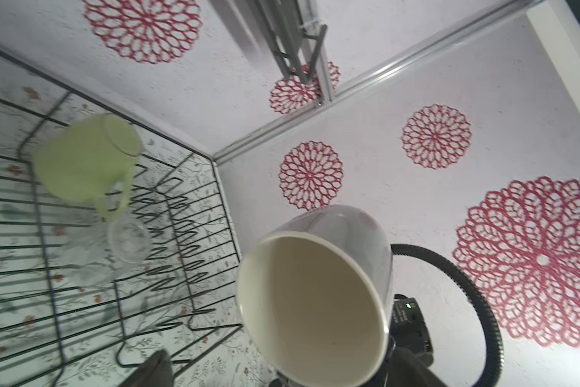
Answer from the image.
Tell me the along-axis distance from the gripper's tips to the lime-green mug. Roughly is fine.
9 inches
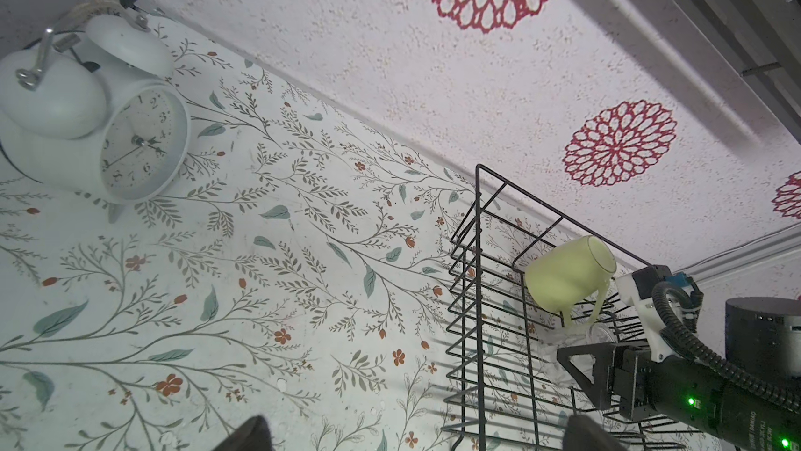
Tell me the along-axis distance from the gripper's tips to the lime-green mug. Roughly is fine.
12 inches
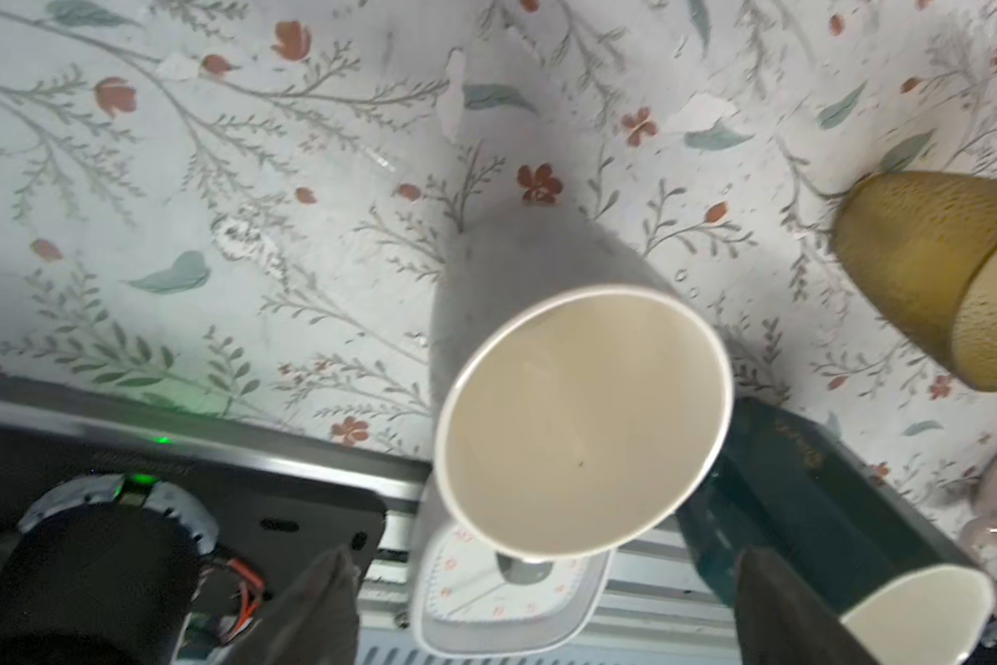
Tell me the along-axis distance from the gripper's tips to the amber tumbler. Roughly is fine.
4 inches
